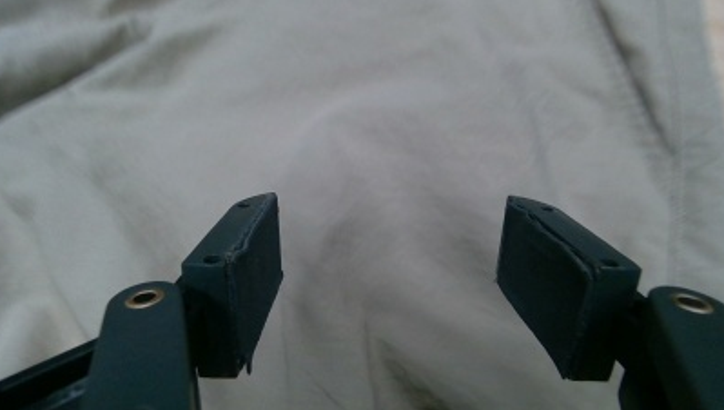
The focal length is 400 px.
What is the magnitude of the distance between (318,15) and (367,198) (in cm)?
11.5

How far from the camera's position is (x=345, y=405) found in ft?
0.384

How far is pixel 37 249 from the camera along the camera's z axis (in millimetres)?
149

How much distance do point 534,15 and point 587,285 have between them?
201 mm

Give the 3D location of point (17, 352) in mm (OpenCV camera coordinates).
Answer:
(-109, 47, 122)

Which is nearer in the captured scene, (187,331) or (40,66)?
(187,331)

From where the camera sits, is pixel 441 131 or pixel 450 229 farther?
pixel 441 131

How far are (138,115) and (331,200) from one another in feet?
0.324

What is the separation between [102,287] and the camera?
136mm

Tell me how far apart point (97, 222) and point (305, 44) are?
0.423 feet

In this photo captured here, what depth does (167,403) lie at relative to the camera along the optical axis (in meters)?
0.047

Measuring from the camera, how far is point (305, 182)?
16.4cm

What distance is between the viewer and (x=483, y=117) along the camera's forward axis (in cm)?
18.0

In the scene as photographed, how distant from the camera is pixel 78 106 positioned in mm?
178

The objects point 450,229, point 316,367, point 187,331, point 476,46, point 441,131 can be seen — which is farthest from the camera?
point 476,46

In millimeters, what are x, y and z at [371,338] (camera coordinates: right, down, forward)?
(3, 43, 128)

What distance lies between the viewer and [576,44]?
20.5 cm

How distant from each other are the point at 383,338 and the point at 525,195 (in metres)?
0.079

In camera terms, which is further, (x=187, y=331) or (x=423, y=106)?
(x=423, y=106)

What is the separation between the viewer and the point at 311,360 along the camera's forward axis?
0.125 metres

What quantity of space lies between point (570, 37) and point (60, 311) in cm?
26.1

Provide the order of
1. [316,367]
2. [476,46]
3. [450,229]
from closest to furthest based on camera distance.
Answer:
[316,367] → [450,229] → [476,46]

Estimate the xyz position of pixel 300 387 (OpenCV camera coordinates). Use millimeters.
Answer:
(-19, 56, 120)
